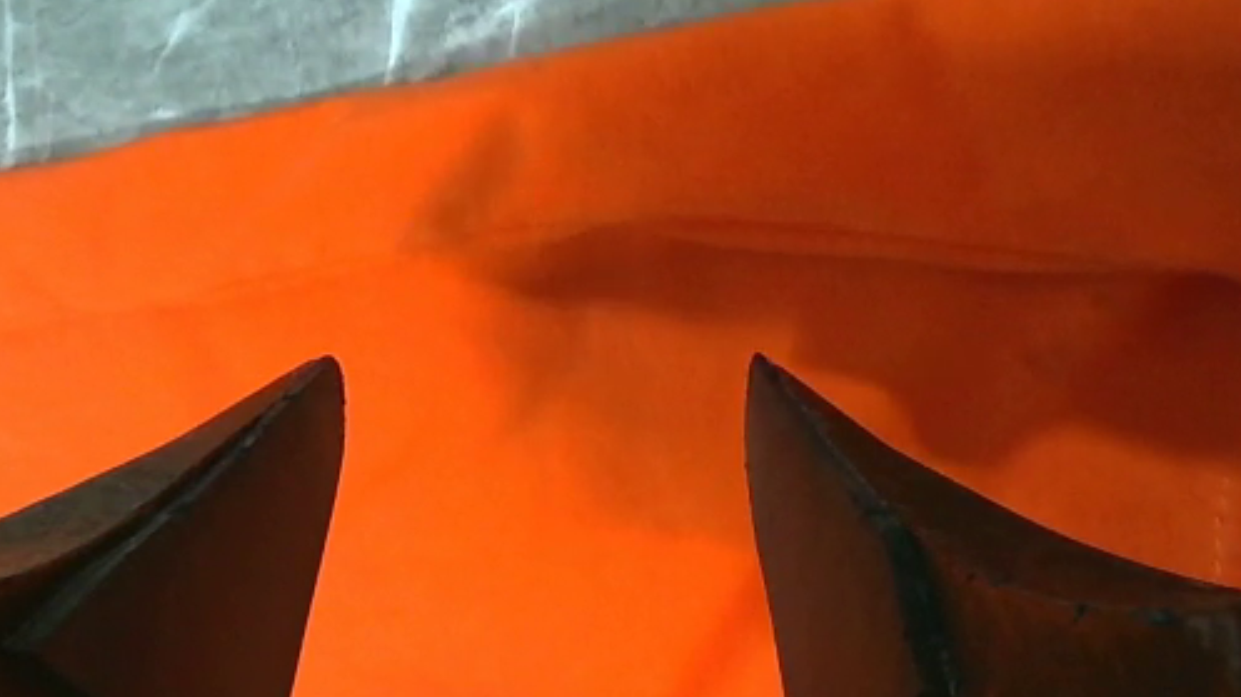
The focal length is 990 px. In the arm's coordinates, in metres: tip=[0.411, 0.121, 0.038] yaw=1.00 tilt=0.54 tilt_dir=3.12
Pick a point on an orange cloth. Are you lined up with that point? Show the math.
Orange cloth: pixel (1030, 211)
Going straight down, the gripper lands at: (581, 322)
Offset right in the image ≈ 0.066 m
Offset up in the image ≈ 0.028 m
Image right, in the arm's axes = (cos(yaw), sin(yaw)) = (cos(1.00), sin(1.00)) = (0.540, 0.841)
Image up, in the arm's axes = (-sin(yaw), cos(yaw)) = (-0.841, 0.540)
Move = offset right * image right + offset up * image up = 0.066 * (0.540, 0.841) + 0.028 * (-0.841, 0.540) = (0.012, 0.071) m
New position = tip + move = (0.411, 0.121) + (0.012, 0.071) = (0.423, 0.192) m
Length of the move = sqrt(0.012^2 + 0.071^2) = 0.072 m
Lined up (within 0.02 m)? 0.072 >= 0.02, so no
